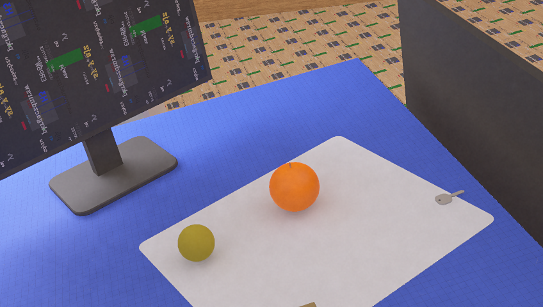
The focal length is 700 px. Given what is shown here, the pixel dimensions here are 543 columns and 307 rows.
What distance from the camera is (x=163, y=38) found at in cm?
132.6

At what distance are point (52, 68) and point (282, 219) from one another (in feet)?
1.560

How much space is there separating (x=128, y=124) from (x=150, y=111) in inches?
6.14

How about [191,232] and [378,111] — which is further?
[378,111]

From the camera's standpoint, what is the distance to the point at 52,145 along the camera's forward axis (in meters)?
1.267

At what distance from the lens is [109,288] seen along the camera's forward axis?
3.582 ft

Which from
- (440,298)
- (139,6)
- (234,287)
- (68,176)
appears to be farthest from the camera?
(68,176)

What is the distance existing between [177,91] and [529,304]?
77.0 centimetres

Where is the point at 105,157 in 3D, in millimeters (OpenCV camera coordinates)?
(-318, 7, 1352)

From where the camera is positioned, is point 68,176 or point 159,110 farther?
point 159,110

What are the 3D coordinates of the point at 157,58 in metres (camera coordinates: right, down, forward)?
(-0.215, -0.180, 1.333)

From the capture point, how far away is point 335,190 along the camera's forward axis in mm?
1201

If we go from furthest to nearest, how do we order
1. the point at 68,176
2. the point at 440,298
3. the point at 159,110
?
1. the point at 159,110
2. the point at 68,176
3. the point at 440,298

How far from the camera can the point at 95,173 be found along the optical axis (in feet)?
4.491

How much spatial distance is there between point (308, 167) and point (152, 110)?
2.278 ft

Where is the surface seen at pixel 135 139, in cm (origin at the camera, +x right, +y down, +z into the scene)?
(-28.1, -3.0, 145.6)

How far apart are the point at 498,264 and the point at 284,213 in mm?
354

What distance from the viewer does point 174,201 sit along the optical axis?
1260mm

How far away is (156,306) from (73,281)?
0.167m

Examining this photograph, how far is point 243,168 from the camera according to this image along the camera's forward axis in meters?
1.309

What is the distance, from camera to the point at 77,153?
1470mm

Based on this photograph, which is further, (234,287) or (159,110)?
(159,110)

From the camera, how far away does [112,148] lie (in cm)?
135.4
